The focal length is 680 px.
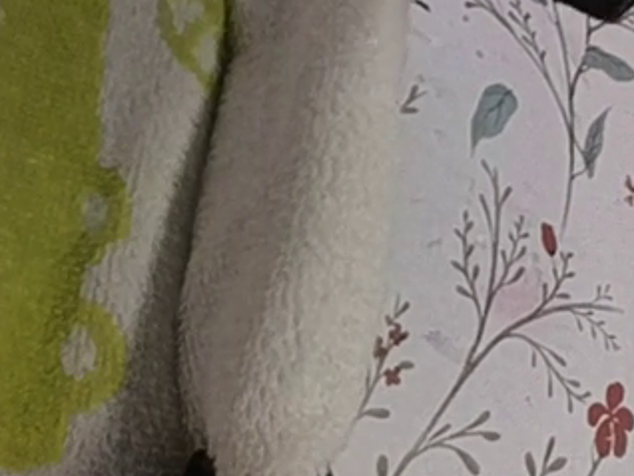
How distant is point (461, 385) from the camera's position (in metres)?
0.137

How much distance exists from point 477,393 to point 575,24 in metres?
0.129

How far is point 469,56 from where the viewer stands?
0.564ft

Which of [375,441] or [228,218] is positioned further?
[375,441]

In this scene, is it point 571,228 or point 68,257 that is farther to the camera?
point 571,228

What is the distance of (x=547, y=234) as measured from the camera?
0.163 m

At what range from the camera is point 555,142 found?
17.6cm

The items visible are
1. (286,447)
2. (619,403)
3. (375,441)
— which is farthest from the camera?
(619,403)

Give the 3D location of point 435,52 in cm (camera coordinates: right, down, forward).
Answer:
(3.1, -4.6, 16.7)

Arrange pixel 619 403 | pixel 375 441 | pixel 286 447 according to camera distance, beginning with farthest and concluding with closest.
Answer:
pixel 619 403 → pixel 375 441 → pixel 286 447

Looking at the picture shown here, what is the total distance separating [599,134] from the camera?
0.614ft

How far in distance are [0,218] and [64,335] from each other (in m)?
0.020

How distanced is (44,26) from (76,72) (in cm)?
1.1

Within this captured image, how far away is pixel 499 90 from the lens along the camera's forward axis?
17.3cm

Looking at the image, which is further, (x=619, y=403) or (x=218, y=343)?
(x=619, y=403)

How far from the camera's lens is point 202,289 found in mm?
99

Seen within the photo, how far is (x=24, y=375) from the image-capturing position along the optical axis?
3.53 inches

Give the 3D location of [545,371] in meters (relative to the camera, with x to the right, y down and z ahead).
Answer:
(0.052, 0.031, 0.149)

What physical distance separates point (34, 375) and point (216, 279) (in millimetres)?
30

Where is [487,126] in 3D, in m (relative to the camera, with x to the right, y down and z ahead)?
(0.043, -0.027, 0.166)

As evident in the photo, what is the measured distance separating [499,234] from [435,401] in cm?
4.4

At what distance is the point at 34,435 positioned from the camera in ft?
0.289
